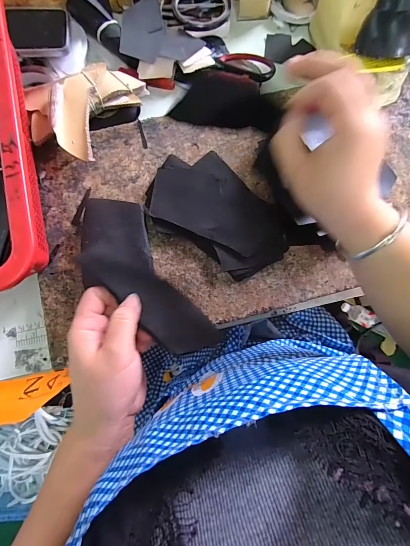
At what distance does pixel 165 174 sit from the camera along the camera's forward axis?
0.378 metres

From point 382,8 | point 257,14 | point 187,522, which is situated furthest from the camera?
point 257,14

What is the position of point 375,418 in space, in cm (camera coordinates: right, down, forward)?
(9.0, 7.6, 15.8)

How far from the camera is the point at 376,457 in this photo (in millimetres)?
146

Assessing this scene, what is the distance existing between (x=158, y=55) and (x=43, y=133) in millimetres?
202

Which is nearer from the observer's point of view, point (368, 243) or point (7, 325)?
point (368, 243)

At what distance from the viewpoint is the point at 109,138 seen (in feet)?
1.314

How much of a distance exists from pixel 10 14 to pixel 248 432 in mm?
578

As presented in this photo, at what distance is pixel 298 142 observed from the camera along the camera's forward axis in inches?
8.63

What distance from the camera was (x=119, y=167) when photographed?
0.394 metres

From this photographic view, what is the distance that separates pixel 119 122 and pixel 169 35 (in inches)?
6.01

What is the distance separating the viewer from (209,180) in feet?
1.234

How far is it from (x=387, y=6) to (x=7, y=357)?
617 mm

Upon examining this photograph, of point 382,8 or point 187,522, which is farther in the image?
point 382,8

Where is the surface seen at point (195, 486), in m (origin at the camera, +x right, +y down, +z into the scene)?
(-0.005, 0.121, 0.174)

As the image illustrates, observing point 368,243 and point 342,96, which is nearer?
point 342,96

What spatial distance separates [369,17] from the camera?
345 mm

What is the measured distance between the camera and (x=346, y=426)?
0.521 feet

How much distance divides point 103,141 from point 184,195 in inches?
5.56

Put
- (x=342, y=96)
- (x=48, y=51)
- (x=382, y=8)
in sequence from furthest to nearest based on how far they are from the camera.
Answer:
(x=48, y=51) → (x=382, y=8) → (x=342, y=96)

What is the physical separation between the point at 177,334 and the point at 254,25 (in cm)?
51.8

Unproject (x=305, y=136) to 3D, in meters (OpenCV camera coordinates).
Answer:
(0.075, -0.102, 0.216)

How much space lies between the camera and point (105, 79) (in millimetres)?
398
